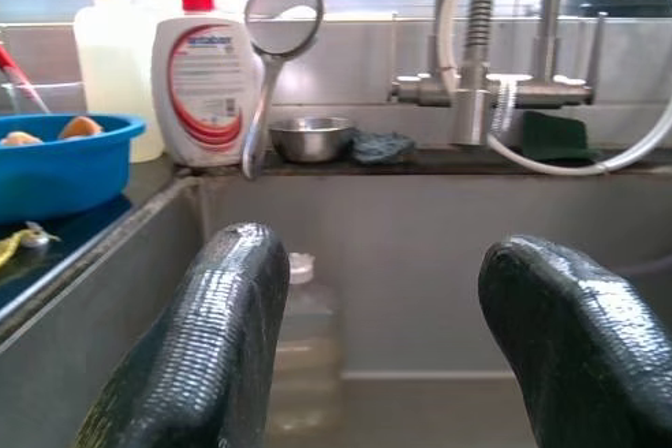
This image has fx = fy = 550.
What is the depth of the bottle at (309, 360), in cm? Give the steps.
Actual size ≈ 13.7 cm
Endpoints: (300, 433), (320, 284)
Size in pixels = √((320 - 300)² + (433 - 284)²) = 150 px
Depth = focal length × actual size / size in pixels = 550 × 13.7 / 150 = 50.2 cm
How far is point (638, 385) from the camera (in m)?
0.06
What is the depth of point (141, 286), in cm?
36.6
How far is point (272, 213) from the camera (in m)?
0.50
